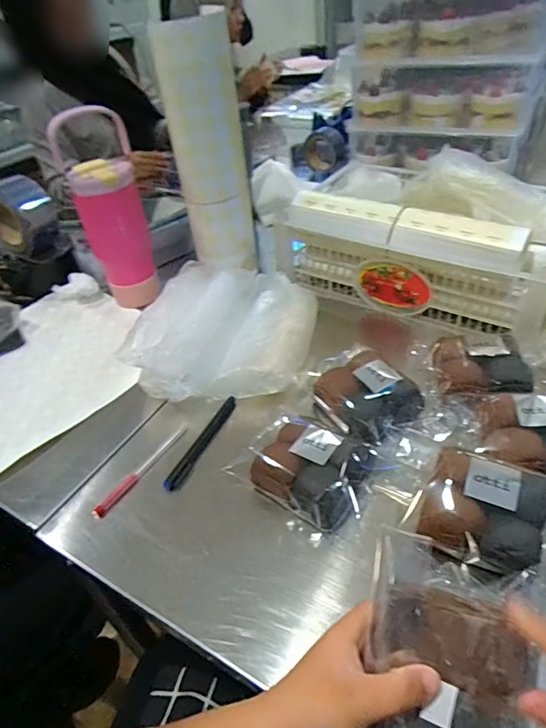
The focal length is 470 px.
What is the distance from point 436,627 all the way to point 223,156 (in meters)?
0.63

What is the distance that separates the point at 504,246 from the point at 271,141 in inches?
60.68

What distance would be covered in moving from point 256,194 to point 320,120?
526 millimetres

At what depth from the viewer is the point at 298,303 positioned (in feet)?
2.14

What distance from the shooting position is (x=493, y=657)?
27.5cm

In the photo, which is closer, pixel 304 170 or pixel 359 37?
pixel 359 37

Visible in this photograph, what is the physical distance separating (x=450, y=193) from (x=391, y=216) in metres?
0.16

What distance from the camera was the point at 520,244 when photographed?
1.834 ft

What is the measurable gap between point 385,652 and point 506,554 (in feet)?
0.51

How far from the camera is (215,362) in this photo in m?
0.58

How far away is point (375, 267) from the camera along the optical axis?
678 millimetres

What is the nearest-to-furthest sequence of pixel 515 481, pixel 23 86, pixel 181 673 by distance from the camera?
pixel 515 481 → pixel 181 673 → pixel 23 86

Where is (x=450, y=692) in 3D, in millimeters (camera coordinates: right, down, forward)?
(104, 192, 273)

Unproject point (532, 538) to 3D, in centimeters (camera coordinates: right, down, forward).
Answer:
(21.5, 14.5, 38.7)

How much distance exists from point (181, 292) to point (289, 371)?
0.667 feet

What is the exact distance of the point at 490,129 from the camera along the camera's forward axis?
0.95 meters

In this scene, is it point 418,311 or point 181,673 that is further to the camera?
point 418,311

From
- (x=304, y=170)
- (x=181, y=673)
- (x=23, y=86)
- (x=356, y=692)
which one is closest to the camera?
(x=356, y=692)

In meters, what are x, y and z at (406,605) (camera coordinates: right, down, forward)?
(0.083, 0.151, 0.292)

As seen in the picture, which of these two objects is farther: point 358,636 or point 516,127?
point 516,127

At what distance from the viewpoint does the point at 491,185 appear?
69.6 centimetres

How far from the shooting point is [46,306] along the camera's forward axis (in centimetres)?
78.5

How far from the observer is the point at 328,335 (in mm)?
753
